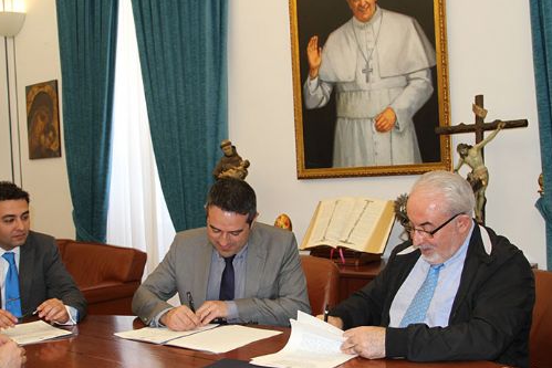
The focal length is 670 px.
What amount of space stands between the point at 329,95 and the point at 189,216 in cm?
157

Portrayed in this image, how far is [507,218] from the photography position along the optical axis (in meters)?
3.96

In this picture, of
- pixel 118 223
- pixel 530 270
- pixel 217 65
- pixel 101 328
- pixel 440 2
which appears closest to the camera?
pixel 530 270

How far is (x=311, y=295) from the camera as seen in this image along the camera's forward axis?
308cm

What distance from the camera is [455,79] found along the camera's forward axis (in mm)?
4127

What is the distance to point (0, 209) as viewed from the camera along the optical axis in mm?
3352

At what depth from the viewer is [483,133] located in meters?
3.87

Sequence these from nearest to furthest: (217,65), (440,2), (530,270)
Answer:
(530,270), (440,2), (217,65)

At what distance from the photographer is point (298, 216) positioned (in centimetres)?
493

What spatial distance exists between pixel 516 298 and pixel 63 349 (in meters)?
1.59

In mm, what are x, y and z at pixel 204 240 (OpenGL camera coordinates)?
(-339, -266, -3150)

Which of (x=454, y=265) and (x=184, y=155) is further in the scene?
(x=184, y=155)

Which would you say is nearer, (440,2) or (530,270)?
(530,270)

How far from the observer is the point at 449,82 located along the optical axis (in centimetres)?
415

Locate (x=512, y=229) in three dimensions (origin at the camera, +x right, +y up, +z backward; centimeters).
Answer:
(140, -27, -394)

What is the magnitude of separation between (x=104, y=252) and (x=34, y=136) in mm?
2330

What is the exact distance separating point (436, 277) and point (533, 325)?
38 centimetres

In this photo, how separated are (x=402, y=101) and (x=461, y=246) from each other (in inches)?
77.1

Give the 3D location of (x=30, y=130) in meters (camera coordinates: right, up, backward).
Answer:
(-2.62, 0.57, -7.14)

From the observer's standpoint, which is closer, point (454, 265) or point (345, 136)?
point (454, 265)

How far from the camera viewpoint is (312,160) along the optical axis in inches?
187

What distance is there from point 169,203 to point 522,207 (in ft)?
9.29

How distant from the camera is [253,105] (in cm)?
517
